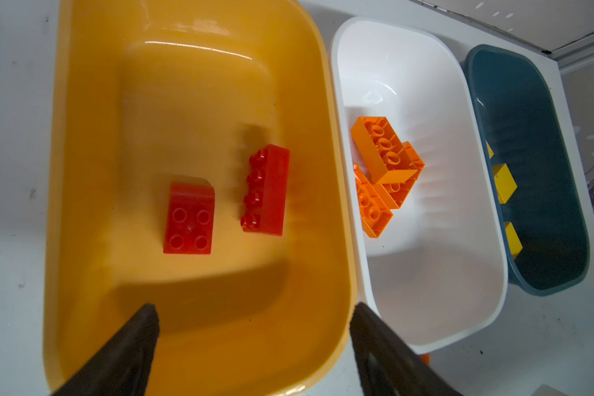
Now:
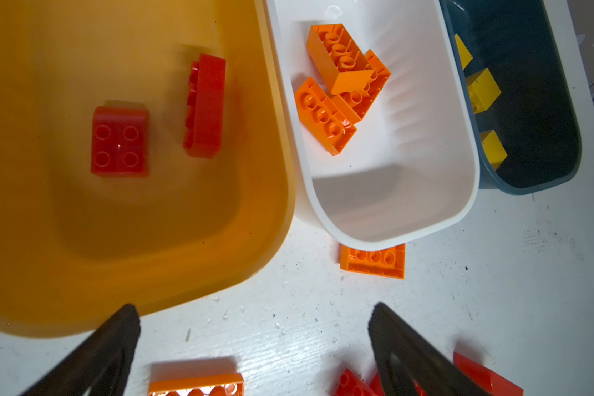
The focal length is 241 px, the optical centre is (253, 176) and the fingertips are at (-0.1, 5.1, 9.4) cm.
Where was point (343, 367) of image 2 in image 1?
out of view
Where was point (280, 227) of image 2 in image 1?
[341, 333]
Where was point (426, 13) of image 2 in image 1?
[461, 111]
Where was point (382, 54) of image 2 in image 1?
[416, 143]
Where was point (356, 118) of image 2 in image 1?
[394, 206]
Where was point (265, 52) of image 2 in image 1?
[334, 152]
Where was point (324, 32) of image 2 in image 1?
[369, 122]
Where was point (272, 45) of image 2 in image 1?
[340, 144]
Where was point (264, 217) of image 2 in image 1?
[318, 310]
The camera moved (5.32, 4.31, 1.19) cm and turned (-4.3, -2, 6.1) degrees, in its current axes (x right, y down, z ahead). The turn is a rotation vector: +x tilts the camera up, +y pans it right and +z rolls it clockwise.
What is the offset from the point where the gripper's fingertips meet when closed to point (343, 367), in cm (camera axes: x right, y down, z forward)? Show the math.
In image 1: out of view, so can't triangulate
Estimated depth ≈ 20.8 cm
Right of the camera ≈ 7.8 cm
Down from the camera ≈ 15.5 cm
Offset = (right, down, depth) - fingertips = (7.8, 15.5, 20.8) - (-0.1, 5.1, 9.4) = (7.9, 10.4, 11.4) cm
Would closing now pinch that exact spot? no
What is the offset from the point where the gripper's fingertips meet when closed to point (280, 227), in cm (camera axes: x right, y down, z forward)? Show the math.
In image 1: (341, 333)
Lens distortion: small
With the camera's turn undone = (341, 333) rotated by (4.3, 2, -6.1) degrees = (361, 300)
Disparity in x = 361 - 280 = 81 px
Pixels from centre = 361 - 253 = 108 px
Depth = (focal length × move right - pixels from centre × move ahead) / disparity = (241 × 5.32 - 108 × 1.19) / 81 = (1282.12 - 128.52) / 81 = 1153.6 / 81 = 14.2 cm
Right of the camera ≈ 1.6 cm
Down from the camera ≈ 2.8 cm
Offset = (right, down, depth) - fingertips = (1.6, 2.8, 14.2) - (-0.1, 5.1, 9.4) = (1.7, -2.3, 4.8) cm
Would closing now pinch that exact spot? no
